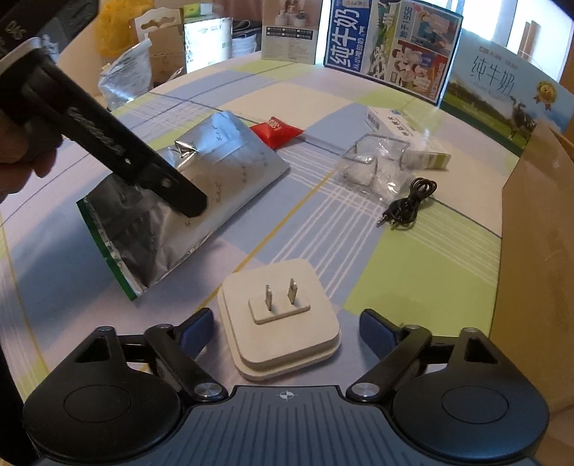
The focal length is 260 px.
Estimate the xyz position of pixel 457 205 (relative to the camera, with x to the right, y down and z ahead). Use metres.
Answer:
(0.192, -0.047, 0.254)

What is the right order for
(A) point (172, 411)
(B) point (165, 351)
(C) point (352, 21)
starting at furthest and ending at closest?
(C) point (352, 21) > (B) point (165, 351) > (A) point (172, 411)

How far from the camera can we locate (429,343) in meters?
0.08

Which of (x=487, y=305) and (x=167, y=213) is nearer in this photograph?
(x=167, y=213)

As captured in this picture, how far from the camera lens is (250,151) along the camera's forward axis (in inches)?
8.45

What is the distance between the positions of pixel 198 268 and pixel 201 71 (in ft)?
1.68

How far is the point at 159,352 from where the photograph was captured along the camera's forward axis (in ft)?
0.23

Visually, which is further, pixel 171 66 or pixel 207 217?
pixel 171 66

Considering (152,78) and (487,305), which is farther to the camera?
(152,78)

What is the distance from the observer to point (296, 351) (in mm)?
112

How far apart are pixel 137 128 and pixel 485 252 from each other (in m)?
0.46

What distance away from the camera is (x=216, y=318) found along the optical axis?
0.539ft

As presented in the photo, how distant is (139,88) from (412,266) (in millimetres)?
1250

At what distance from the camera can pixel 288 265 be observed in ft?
0.48

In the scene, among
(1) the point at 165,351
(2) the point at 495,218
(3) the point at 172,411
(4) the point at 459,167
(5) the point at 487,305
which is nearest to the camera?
(3) the point at 172,411

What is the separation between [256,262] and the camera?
0.635 ft

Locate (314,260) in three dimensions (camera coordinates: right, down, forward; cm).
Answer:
(2.1, 1.0, 19.8)

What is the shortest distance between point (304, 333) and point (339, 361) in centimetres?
5.2

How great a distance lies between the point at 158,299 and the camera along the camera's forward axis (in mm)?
168

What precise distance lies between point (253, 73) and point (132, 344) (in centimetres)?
55.0

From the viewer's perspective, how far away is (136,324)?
0.15 meters

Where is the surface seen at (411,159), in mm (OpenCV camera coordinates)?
(143, -100, 270)

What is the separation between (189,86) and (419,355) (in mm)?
534
